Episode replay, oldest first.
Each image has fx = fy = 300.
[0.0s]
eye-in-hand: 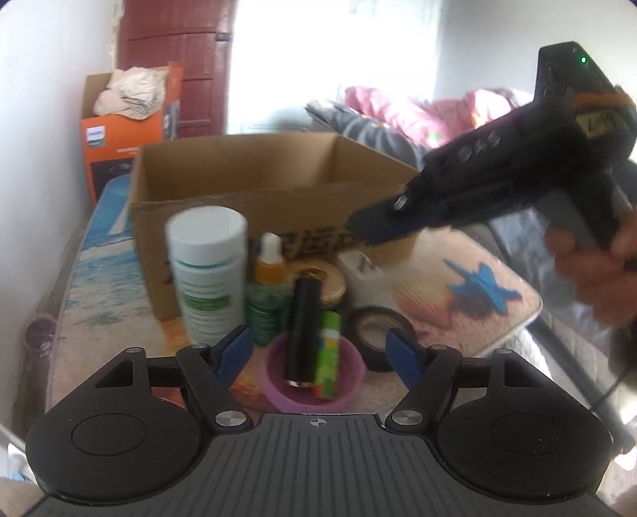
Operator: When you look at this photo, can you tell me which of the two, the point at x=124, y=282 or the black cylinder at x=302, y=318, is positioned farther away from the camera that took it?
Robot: point at x=124, y=282
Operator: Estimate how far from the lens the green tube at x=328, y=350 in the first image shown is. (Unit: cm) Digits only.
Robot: 17.6
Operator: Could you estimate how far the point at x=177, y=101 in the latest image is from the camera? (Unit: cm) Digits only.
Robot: 123.6
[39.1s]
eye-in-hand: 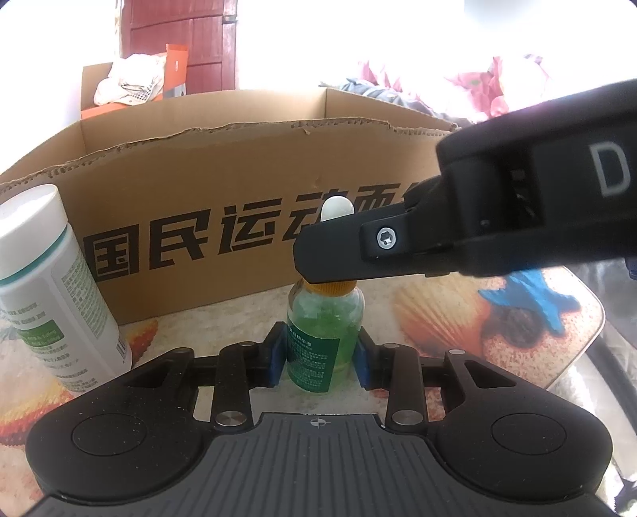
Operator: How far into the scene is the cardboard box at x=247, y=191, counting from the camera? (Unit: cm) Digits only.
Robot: 14.5
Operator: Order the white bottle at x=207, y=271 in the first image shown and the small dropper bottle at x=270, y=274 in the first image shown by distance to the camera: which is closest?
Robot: white bottle
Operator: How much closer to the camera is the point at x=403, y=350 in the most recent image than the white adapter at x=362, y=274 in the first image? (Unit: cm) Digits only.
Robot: 14.3
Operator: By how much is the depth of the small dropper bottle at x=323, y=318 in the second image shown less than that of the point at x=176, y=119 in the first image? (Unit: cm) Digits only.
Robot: 120.6
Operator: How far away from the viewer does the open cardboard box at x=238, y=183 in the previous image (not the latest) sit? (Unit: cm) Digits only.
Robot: 40.9
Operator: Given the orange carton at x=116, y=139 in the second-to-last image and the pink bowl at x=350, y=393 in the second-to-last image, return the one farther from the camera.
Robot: orange carton
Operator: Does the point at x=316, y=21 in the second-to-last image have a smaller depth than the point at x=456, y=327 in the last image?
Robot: no
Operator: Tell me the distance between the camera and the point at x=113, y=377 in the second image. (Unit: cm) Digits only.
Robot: 11.8
